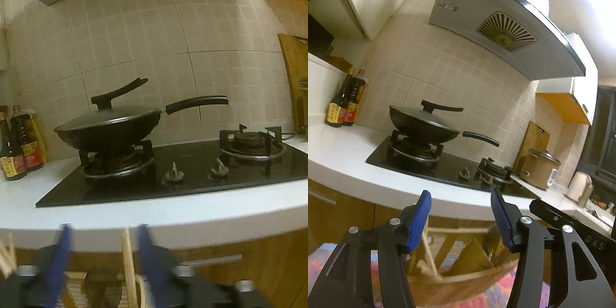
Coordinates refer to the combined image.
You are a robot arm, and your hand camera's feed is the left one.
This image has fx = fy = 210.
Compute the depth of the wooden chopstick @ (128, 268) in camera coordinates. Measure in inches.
6.4 inches
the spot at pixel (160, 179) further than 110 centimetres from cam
no
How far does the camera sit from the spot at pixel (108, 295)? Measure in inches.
6.1 inches
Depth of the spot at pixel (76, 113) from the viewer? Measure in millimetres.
859 millimetres
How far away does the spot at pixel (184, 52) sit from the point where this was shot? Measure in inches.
31.1 inches
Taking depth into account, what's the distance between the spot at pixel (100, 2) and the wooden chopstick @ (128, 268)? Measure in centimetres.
97.1 centimetres
